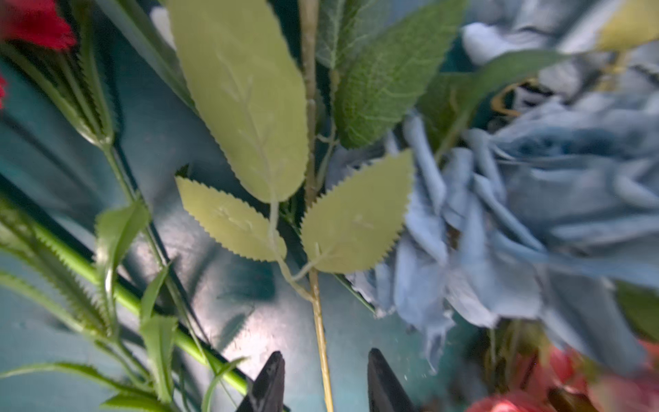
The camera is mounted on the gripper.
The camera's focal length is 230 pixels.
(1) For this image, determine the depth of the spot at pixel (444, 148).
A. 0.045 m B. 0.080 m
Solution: B.
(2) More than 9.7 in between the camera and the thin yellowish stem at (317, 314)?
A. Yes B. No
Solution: B.
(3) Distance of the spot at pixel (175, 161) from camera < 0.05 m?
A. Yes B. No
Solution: B.
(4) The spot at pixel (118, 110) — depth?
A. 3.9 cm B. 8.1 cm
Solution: B.
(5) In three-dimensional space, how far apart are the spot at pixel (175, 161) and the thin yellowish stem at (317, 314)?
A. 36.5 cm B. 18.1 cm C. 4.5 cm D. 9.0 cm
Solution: D.
